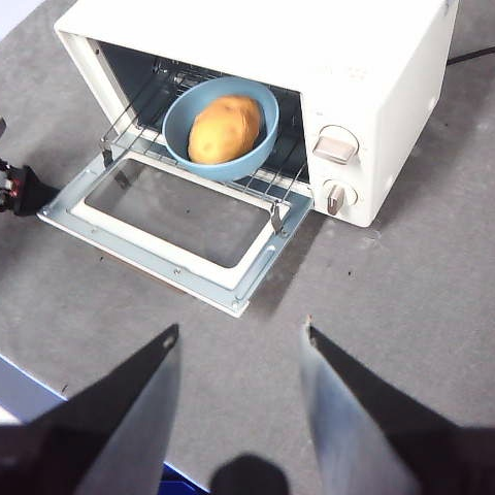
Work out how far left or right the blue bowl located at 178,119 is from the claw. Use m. Left: 0.063 m.
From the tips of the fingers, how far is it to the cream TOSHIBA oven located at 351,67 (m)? 0.305 m.
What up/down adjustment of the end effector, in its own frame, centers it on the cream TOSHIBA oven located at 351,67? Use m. Up: 0.070 m.
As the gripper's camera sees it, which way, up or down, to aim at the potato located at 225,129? Up.
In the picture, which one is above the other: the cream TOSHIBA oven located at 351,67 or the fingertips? The cream TOSHIBA oven located at 351,67.
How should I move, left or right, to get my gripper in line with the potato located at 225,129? Left.
